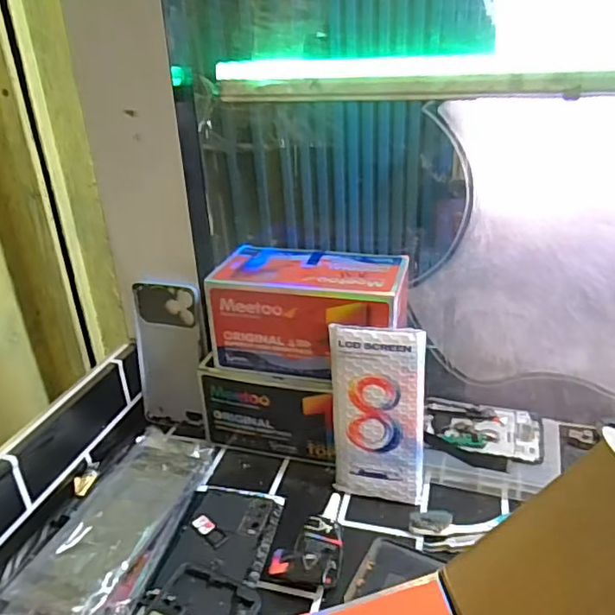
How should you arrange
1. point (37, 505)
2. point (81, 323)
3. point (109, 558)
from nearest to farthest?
point (109, 558), point (37, 505), point (81, 323)

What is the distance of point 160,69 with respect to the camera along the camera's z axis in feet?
1.607

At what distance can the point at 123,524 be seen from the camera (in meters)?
0.471

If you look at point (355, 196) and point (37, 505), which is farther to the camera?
point (355, 196)

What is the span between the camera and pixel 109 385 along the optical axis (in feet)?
1.901

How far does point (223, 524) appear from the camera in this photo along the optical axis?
489 millimetres

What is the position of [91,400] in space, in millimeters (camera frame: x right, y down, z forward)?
(-214, 92, 558)

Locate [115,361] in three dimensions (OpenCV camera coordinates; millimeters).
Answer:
(-201, 57, 589)

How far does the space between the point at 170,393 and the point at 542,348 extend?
0.398 metres

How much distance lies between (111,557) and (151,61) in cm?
41.2

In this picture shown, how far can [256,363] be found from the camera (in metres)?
0.537

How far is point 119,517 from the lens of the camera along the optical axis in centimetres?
47.6

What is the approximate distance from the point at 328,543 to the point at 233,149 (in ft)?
2.184

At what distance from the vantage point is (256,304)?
1.668 ft

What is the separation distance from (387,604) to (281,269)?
0.339m

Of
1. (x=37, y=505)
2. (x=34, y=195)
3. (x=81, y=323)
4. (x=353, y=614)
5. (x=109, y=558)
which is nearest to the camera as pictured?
(x=353, y=614)

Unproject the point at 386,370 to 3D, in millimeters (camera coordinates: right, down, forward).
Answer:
(67, 53, 478)

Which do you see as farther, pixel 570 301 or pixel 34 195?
pixel 34 195

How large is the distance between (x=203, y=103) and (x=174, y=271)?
0.169 meters

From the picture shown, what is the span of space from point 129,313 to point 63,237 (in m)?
0.367

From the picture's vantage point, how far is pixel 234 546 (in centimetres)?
47.0

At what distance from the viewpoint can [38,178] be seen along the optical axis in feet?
2.740
